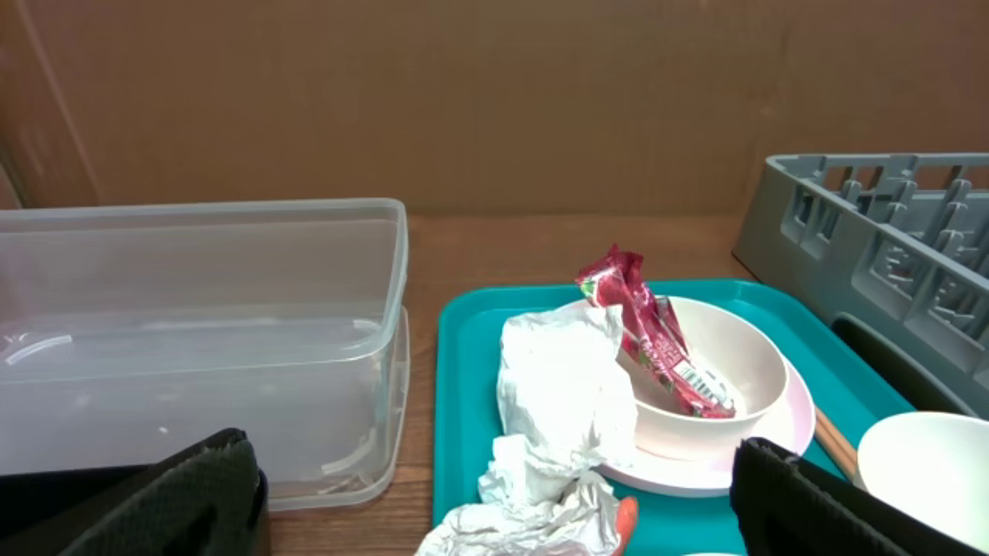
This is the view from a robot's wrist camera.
which way to nudge the arm for the white bowl seen at column 727, row 371, left or right Right.
How far left or right should I steer the arm to line up with the tissues seen at column 557, row 388, in millimetres? Right by 34 millimetres.
What's the camera's distance to the tissues seen at column 557, row 388, in millimetres? Around 276 millimetres.
